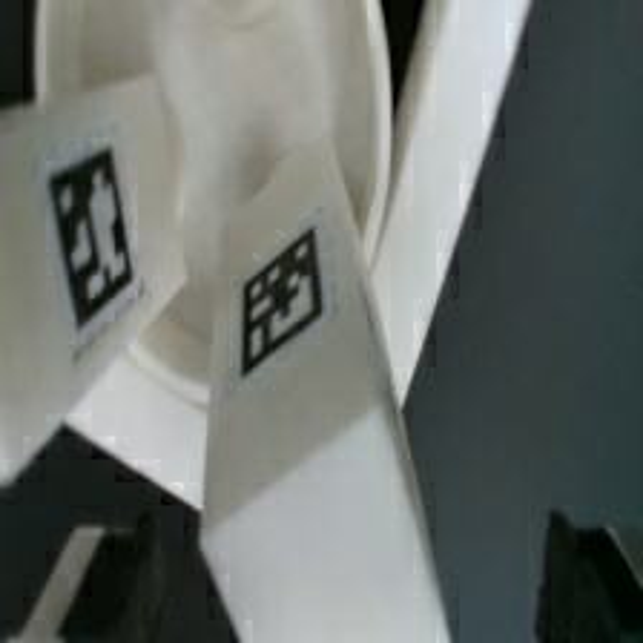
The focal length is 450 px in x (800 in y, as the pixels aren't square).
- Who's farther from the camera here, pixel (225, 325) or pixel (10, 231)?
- The more distant is pixel (225, 325).
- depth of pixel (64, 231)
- Roughly 9.5cm from the viewpoint.
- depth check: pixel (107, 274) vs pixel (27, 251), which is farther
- I'd go with pixel (107, 274).
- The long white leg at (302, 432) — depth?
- I'd say 8.0cm.
